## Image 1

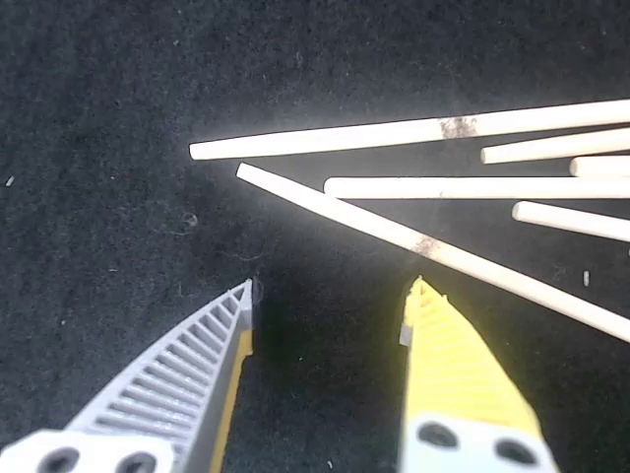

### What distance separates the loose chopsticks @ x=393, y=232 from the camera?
Roughly 107 millimetres.

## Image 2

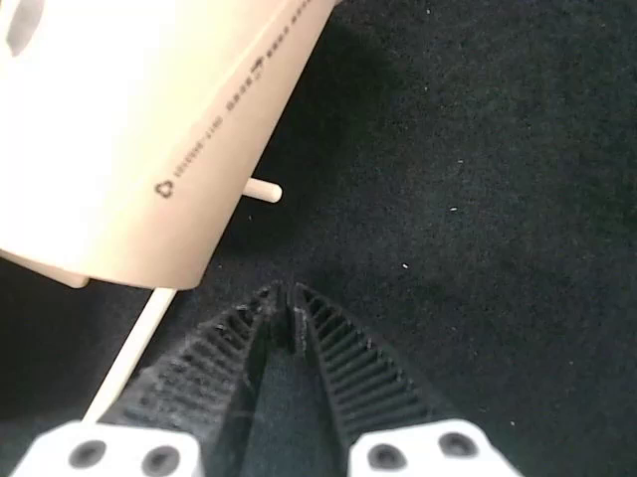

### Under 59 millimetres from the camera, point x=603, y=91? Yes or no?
No.

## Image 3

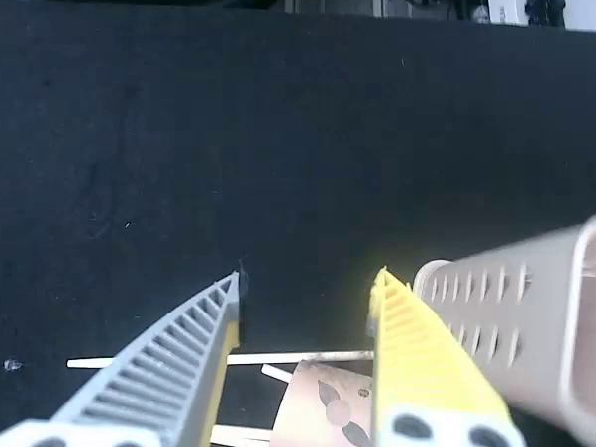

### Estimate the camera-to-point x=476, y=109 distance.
Roughly 352 millimetres.

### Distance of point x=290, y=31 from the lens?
Roughly 364 millimetres.

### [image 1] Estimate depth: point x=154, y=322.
Roughly 109 millimetres.

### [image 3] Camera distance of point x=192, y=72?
Roughly 350 millimetres.

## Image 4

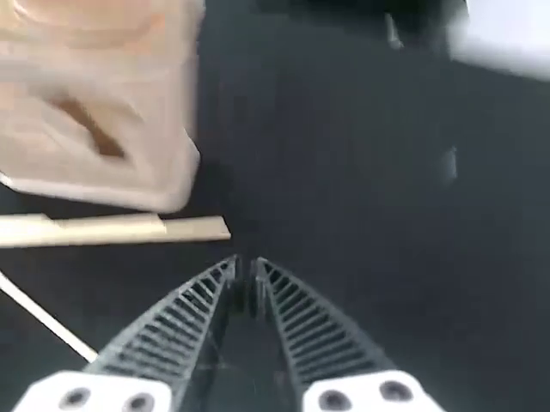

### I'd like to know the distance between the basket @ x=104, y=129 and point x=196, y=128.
Roughly 114 millimetres.

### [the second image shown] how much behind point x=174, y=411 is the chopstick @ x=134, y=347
Roughly 58 millimetres.

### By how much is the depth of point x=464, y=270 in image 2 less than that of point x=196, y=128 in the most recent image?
187 millimetres.

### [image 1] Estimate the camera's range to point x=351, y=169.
Roughly 107 millimetres.

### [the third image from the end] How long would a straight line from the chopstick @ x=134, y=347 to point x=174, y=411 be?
Roughly 67 millimetres.

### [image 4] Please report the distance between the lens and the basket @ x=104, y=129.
Roughly 226 millimetres.

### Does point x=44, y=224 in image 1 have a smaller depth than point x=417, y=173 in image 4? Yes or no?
Yes.

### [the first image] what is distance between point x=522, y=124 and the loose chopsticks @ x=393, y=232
Roughly 39 millimetres.

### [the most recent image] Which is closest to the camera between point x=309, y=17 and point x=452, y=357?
Point x=452, y=357.

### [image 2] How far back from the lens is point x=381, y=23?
Roughly 143 millimetres.

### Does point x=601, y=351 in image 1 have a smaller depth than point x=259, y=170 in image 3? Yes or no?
Yes.

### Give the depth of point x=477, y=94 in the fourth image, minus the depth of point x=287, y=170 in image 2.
244 millimetres.

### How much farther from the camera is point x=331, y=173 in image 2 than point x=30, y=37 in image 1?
39 millimetres.

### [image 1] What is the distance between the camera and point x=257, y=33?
Roughly 106 millimetres.

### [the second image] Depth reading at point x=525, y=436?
Roughly 148 millimetres.

